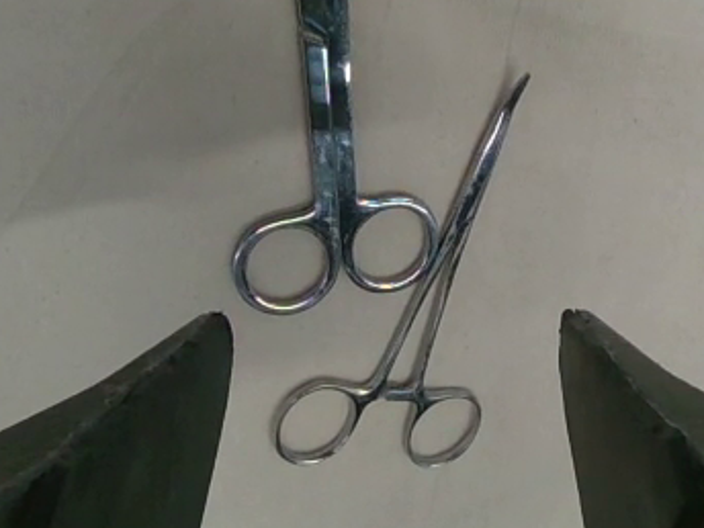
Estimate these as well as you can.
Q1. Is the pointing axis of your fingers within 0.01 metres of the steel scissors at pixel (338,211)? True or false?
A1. False.

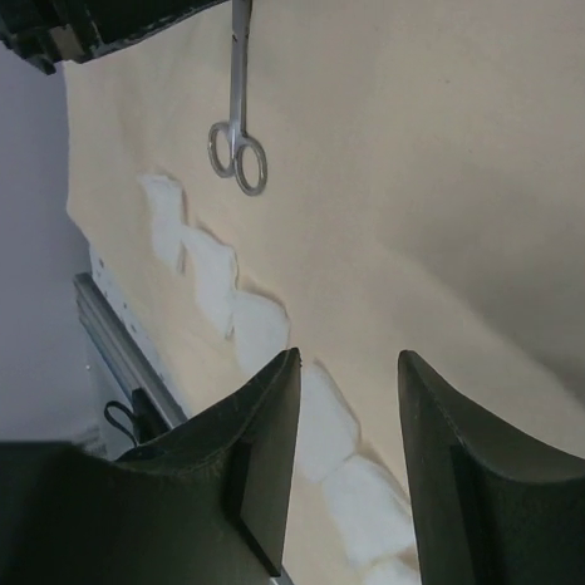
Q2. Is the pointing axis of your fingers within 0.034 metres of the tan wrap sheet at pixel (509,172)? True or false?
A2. False.

